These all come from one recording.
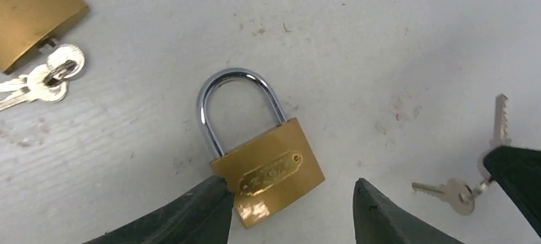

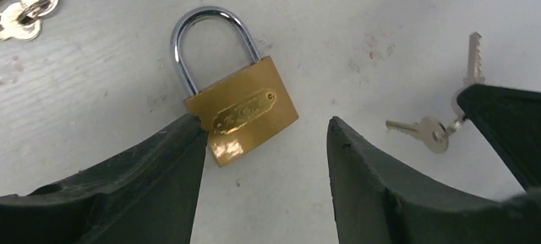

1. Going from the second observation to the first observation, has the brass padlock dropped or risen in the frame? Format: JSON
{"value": "dropped"}
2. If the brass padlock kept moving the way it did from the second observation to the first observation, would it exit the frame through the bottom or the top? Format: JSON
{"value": "the bottom"}
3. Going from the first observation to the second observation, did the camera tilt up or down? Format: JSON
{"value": "down"}
